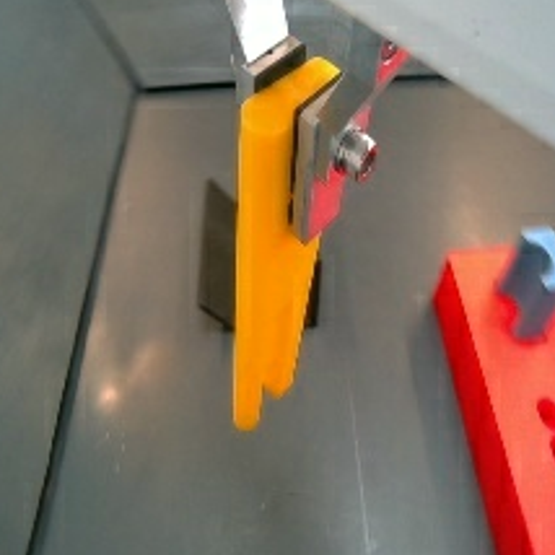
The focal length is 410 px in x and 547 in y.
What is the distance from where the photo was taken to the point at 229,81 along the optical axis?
548 mm

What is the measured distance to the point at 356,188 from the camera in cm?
46.1

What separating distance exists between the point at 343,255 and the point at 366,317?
0.059 metres

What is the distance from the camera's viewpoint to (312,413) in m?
0.342

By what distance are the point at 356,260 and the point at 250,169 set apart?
0.305 metres

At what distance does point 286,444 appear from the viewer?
0.331 m

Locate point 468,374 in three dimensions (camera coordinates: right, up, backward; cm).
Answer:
(15.1, -5.8, -32.5)

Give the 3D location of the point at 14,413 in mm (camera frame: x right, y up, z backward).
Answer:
(-208, -81, -311)

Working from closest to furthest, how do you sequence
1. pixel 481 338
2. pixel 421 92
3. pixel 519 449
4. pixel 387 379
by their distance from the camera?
pixel 519 449 < pixel 481 338 < pixel 387 379 < pixel 421 92

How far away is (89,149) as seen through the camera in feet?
1.501

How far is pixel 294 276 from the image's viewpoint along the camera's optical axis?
0.555 ft

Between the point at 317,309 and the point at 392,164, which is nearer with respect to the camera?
the point at 317,309

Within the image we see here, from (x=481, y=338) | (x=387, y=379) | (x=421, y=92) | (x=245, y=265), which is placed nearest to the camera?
(x=245, y=265)

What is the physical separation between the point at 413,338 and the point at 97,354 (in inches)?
11.47

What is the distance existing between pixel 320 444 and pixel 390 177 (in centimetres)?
25.0

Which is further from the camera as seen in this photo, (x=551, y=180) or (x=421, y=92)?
(x=421, y=92)

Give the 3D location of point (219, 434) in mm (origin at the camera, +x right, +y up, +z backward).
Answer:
(-48, -98, -335)

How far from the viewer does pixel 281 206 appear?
13.5cm

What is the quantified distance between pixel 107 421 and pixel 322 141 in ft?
1.001

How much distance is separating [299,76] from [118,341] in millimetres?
309

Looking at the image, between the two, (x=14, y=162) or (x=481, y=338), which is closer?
(x=481, y=338)

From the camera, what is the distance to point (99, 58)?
1.708ft

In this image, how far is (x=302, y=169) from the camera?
11.9 cm
